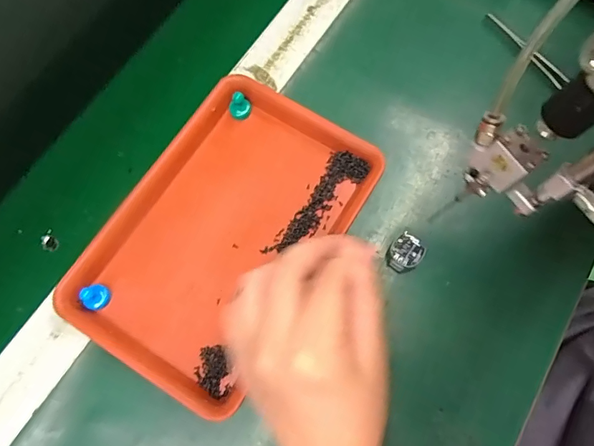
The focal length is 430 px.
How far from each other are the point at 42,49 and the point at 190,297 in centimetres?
43.1

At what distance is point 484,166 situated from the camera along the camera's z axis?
0.787 ft

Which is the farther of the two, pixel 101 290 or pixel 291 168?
pixel 291 168

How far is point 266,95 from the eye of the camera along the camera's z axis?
365mm

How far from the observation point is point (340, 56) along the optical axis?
40.4cm

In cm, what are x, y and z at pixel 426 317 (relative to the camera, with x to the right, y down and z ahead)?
(17.5, 12.7, 58.1)

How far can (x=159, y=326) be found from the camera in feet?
1.052

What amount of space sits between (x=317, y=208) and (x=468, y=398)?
1.190 ft

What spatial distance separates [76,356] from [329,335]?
0.686 feet

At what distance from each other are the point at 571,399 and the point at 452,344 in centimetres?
21.0

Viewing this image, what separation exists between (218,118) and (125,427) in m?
0.246

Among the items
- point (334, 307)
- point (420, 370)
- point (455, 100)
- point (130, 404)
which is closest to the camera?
point (334, 307)

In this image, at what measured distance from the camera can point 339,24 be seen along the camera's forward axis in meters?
0.408

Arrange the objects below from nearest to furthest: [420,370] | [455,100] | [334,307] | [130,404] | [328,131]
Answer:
[334,307] < [130,404] < [328,131] < [455,100] < [420,370]

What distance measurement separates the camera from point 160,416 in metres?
0.305

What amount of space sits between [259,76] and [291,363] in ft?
0.898

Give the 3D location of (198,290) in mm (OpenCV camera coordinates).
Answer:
(-76, 52, 331)

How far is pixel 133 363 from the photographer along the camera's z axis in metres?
0.297

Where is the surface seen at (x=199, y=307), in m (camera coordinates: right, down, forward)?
(-0.074, 0.065, 0.328)

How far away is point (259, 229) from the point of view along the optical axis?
0.345 meters

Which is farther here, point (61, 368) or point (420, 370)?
point (420, 370)

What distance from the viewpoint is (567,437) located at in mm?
337

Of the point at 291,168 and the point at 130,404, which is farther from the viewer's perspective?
the point at 291,168
